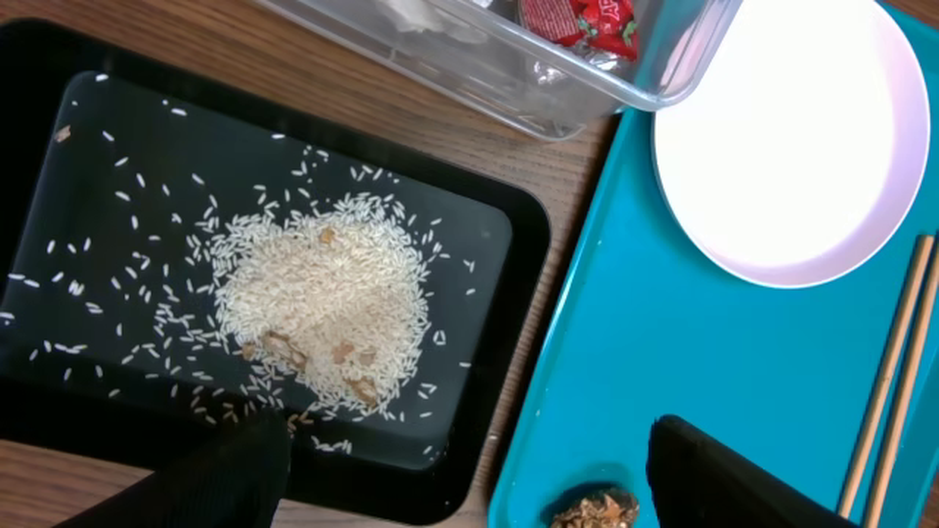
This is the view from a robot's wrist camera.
- How much do the fingers need to go left or right to get in line with the black tray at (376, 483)? Roughly is fine.
- Just about 5 cm to the left.
- How far is the black tray beyond where the jaws currently end, along the gripper axis? Roughly is fine.
- About 12 cm along the axis.
